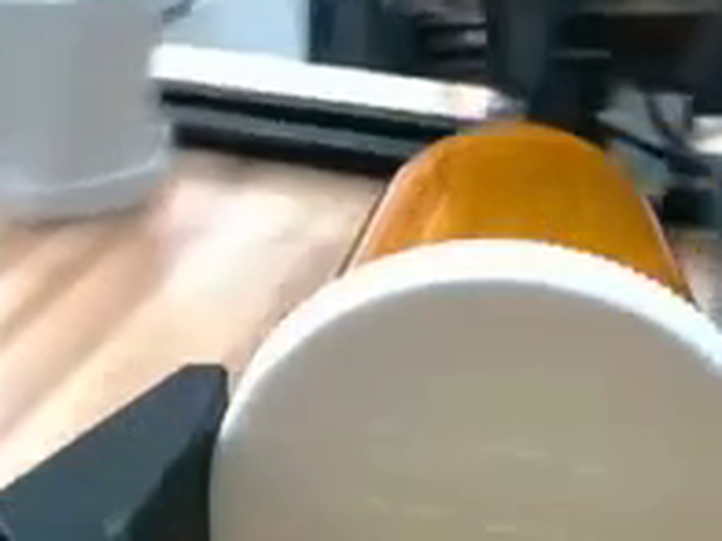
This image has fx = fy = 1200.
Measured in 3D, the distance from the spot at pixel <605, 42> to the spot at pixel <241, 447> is 33.7 cm.
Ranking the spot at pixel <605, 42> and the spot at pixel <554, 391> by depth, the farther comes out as the spot at pixel <605, 42>.
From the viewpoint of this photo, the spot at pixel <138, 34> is 68.7 cm away.
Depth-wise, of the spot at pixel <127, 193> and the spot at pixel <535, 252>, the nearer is the spot at pixel <535, 252>.
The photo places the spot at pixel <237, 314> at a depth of 62.7 cm.
